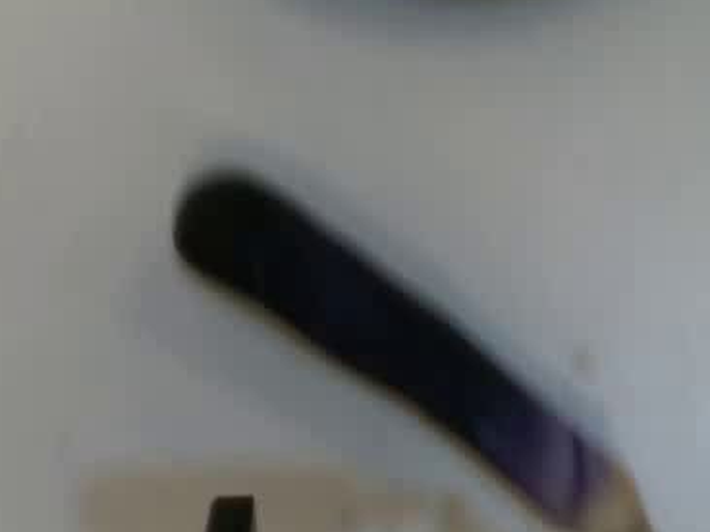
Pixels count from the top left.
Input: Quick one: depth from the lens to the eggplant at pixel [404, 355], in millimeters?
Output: 396 mm
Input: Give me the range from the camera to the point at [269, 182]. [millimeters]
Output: 444 mm
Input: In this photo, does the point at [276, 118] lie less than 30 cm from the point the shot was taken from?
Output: No
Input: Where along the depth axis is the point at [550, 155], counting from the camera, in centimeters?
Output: 43.3 cm
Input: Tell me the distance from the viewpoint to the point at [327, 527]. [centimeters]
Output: 42.1 cm
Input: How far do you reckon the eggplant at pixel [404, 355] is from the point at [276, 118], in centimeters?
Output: 11.1 cm
